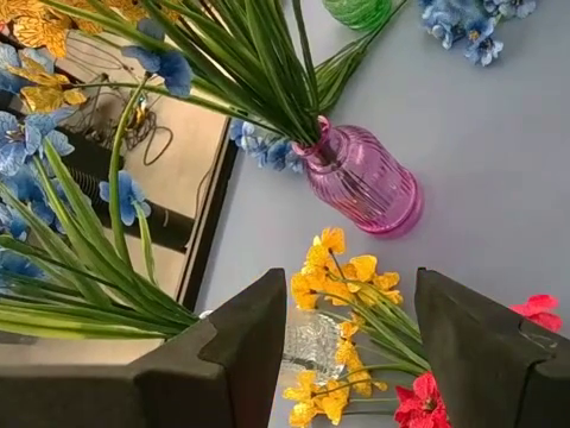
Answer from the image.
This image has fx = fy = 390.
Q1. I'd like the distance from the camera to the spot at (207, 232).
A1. 474 mm

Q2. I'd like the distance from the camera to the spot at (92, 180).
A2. 1267 mm

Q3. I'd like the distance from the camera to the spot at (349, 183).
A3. 262 mm

